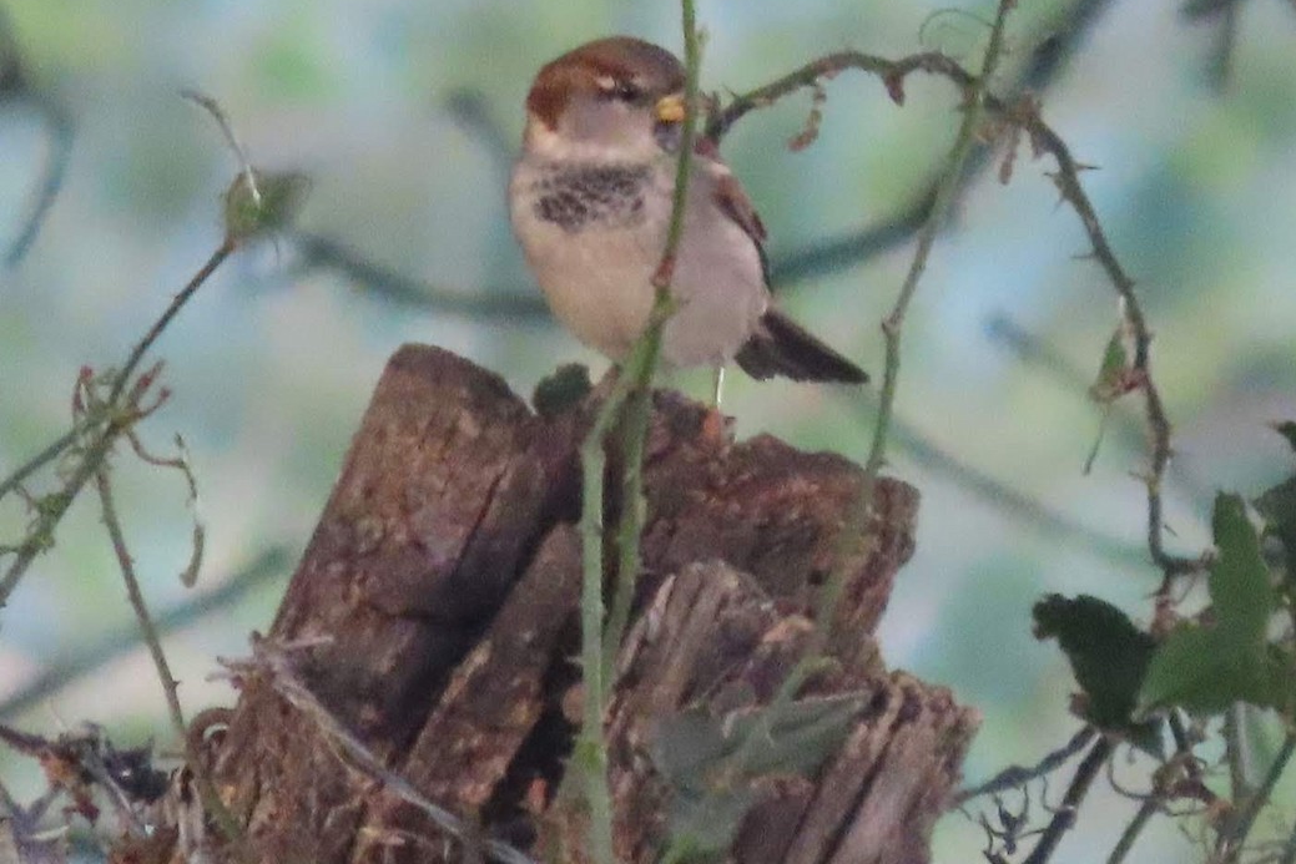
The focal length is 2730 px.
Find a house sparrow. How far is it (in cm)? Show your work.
Location: (629, 220)
Endpoints: (539, 74), (764, 378)
Apparent span = sqrt((764 - 539)^2 + (378 - 74)^2) = 378 px
Real span: about 11.9 cm
Distance from the camera = focal length * real span / apparent span = 2730 * 11.9 / 378 = 85.9 cm
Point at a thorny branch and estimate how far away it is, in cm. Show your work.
Location: (1133, 326)
Endpoints: (1034, 111), (1188, 569)
Apparent span = sqrt((1188 - 1034)^2 + (569 - 111)^2) = 483 px
Real span: about 12.3 cm
Distance from the camera = focal length * real span / apparent span = 2730 * 12.3 / 483 = 69.5 cm
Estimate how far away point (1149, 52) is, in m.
1.036
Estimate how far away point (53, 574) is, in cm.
102.8
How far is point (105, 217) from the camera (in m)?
1.024
